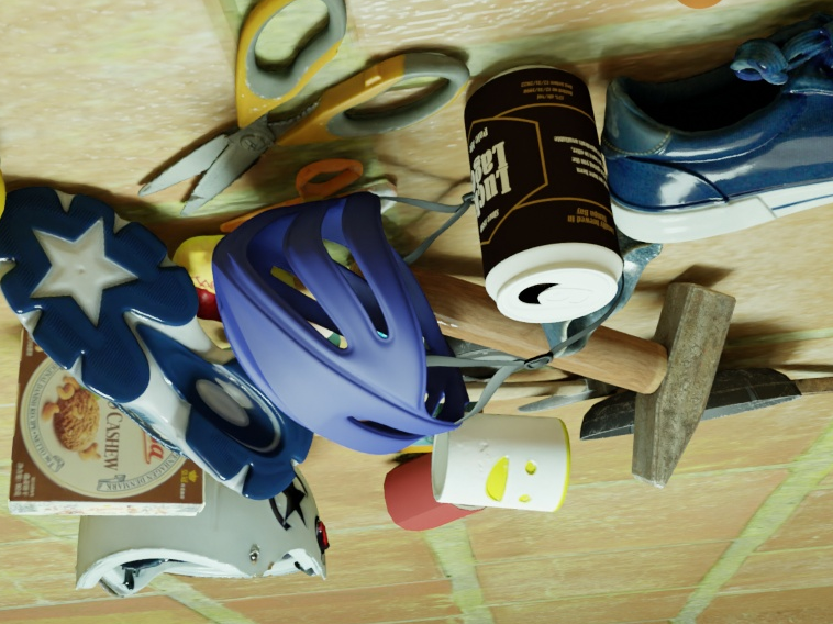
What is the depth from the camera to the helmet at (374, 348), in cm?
60.9
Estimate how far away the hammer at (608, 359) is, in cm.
75.8
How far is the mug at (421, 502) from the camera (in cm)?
115.5
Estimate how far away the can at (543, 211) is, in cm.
54.6
